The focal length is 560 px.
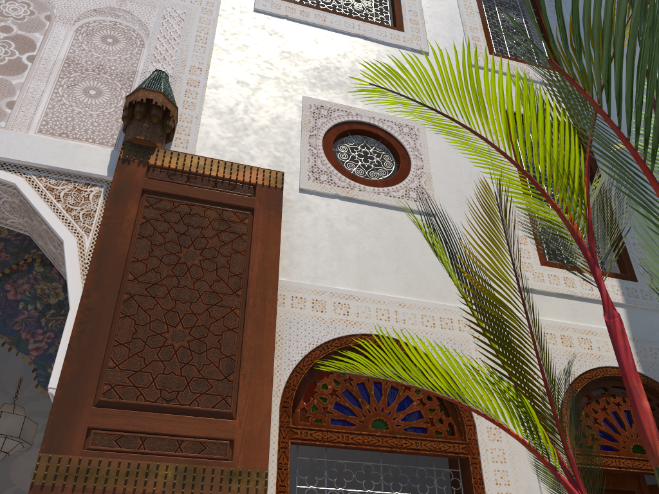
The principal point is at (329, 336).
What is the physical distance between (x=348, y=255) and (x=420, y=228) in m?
0.68

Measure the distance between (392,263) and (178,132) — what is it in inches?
37.6

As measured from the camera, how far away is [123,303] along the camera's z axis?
1.66 metres

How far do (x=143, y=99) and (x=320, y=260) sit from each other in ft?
2.80

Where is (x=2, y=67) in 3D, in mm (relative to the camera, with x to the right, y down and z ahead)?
(-1209, -994, 2083)

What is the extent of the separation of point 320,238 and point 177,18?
4.25ft

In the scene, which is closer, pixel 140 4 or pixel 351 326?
pixel 351 326

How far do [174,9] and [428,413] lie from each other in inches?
82.7

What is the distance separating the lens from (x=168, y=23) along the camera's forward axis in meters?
2.46

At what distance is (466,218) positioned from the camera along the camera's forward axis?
2.33 m

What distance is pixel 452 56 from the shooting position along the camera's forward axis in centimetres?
292

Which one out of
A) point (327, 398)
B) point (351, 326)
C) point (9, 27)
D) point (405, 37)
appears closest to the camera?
point (327, 398)

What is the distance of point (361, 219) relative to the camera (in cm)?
218

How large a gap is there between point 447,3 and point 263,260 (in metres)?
2.28

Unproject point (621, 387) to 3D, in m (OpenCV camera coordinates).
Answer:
(1.10, 0.19, 2.12)

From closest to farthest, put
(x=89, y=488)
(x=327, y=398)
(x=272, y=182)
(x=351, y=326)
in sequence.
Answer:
1. (x=89, y=488)
2. (x=327, y=398)
3. (x=351, y=326)
4. (x=272, y=182)

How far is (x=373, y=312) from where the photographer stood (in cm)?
196

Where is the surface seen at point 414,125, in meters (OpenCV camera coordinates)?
(0.38, -0.95, 2.54)

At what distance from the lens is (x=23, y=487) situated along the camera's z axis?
11.5ft

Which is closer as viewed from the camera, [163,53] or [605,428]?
[605,428]

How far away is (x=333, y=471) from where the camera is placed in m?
4.07

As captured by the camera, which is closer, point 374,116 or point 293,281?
point 293,281

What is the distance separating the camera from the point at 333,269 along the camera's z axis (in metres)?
2.01
